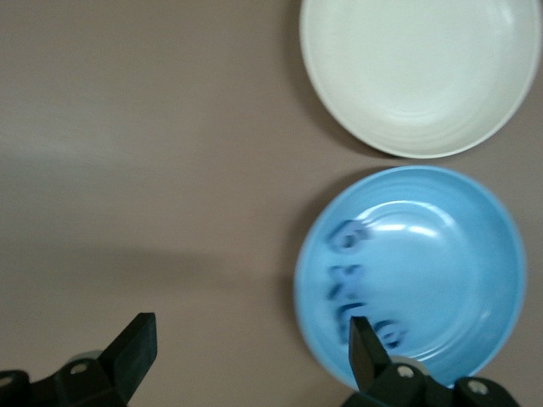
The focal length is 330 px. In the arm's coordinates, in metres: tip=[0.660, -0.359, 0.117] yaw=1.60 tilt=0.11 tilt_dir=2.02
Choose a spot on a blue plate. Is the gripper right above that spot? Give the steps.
Blue plate: pixel (416, 250)
Spot straight below the gripper: (247, 273)
Offset right in the picture ≈ 0.151 m
Offset up in the picture ≈ 0.016 m
Picture right, in the arm's axes = (cos(yaw), sin(yaw)) = (cos(1.60), sin(1.60)) = (-0.029, 1.000)
Picture up, in the arm's axes = (-sin(yaw), cos(yaw)) = (-1.000, -0.029)
Move = offset right * picture right + offset up * picture up = 0.151 * (-0.029, 1.000) + 0.016 * (-1.000, -0.029) = (-0.020, 0.151) m
Goal = tip + move = (0.660, -0.359) + (-0.020, 0.151) = (0.640, -0.208) m
Length of the move = sqrt((-0.020)^2 + 0.151^2) = 0.152 m
Lined up (within 0.02 m)? 0.152 >= 0.02, so no
